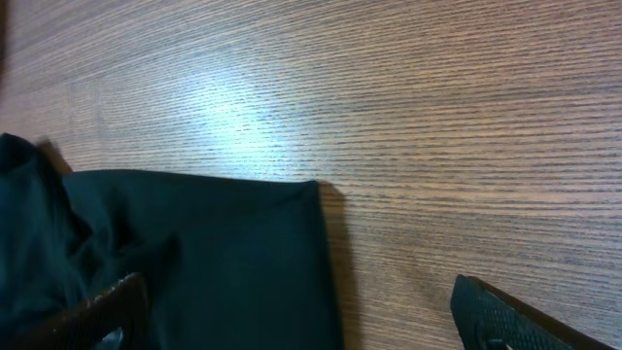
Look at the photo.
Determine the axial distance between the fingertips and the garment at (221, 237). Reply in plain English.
Approx. 9.2 cm.
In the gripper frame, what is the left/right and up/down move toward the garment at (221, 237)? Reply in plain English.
It's 5.5 cm left and 4.8 cm down in the gripper's frame.
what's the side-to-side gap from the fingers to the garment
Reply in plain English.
5.5 cm left, roughly.
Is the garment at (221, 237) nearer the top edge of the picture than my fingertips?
Yes.
